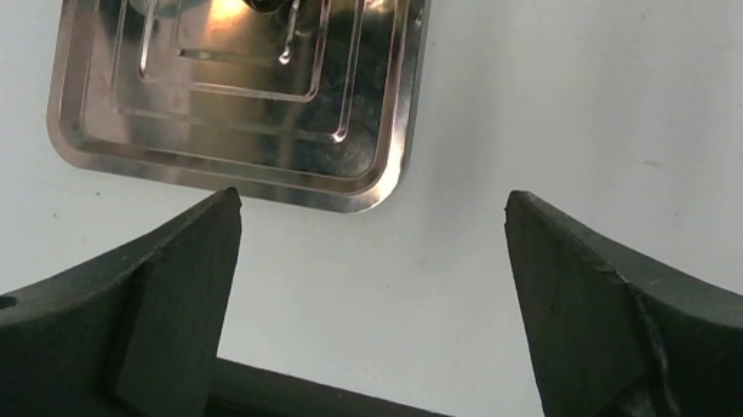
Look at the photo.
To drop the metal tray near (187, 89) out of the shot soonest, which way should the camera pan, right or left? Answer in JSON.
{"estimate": "right"}
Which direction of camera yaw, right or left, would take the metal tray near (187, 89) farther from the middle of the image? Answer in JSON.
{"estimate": "right"}
